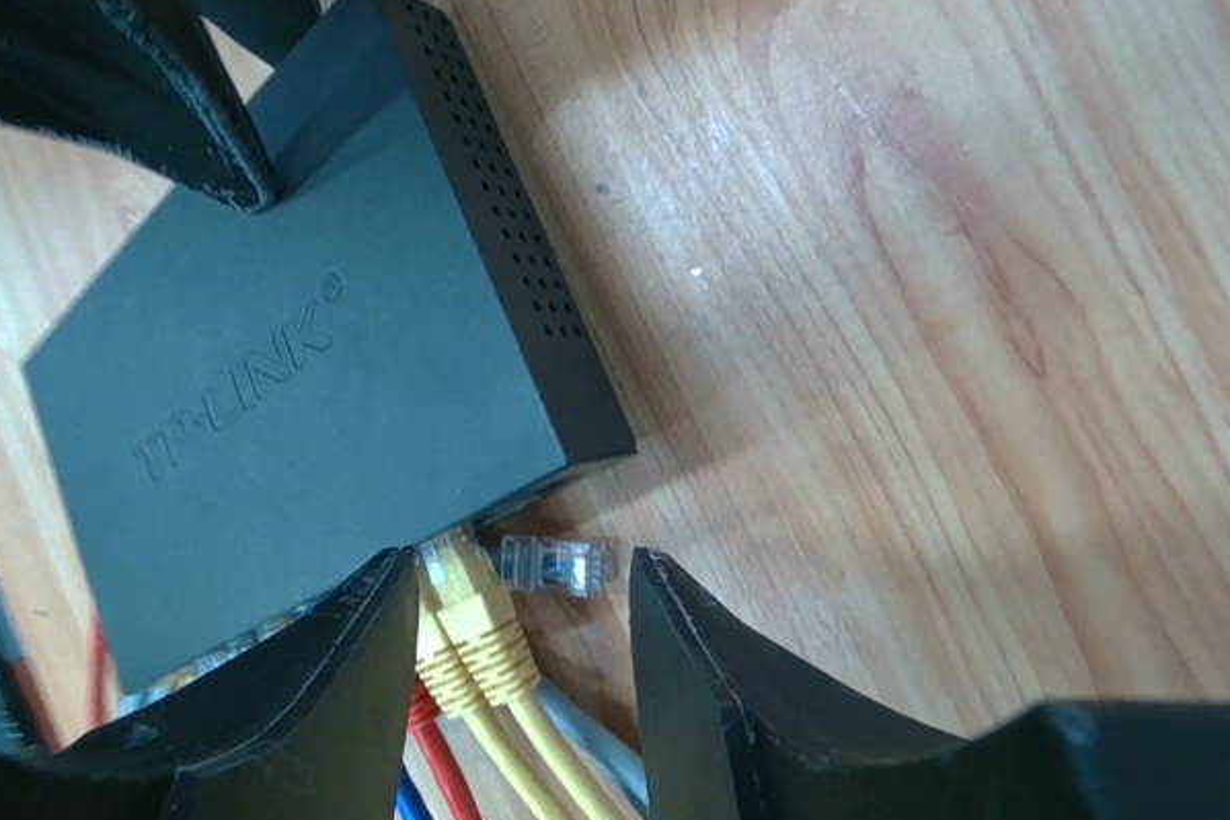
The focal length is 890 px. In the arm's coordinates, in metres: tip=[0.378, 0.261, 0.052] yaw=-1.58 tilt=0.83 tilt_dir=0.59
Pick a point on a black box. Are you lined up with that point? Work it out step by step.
Black box: pixel (317, 379)
Spot straight below the gripper: (623, 514)
Offset right in the image: about -0.055 m
Offset up in the image: about 0.027 m
Image right, in the arm's axes = (cos(yaw), sin(yaw)) = (cos(-1.58), sin(-1.58)) = (-0.009, -1.000)
Image up, in the arm's axes = (-sin(yaw), cos(yaw)) = (1.000, -0.009)
Move = offset right * image right + offset up * image up = -0.055 * (-0.009, -1.000) + 0.027 * (1.000, -0.009) = (0.027, 0.055) m
New position = tip + move = (0.378, 0.261) + (0.027, 0.055) = (0.405, 0.316) m
Distance to move = sqrt(0.027^2 + 0.055^2) = 0.061 m
Lined up (within 0.02 m)? 0.061 >= 0.02, so no
